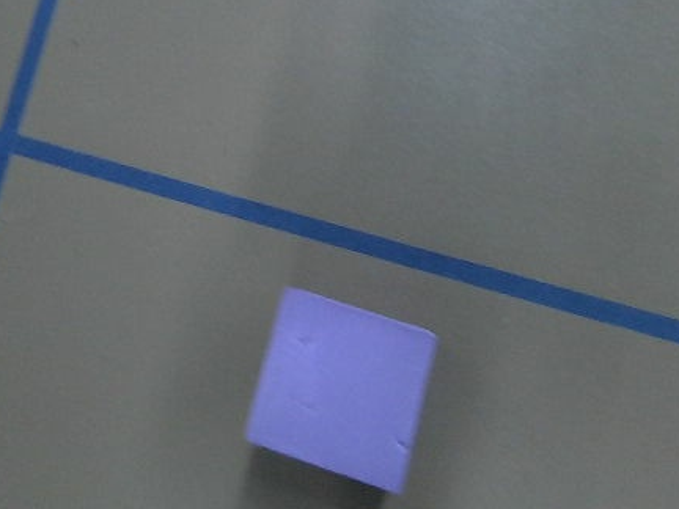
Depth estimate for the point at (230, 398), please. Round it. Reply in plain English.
Estimated at 35 cm.
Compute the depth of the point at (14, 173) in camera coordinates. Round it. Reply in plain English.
About 36 cm.
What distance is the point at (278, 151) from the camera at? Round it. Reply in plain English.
35 cm or so.
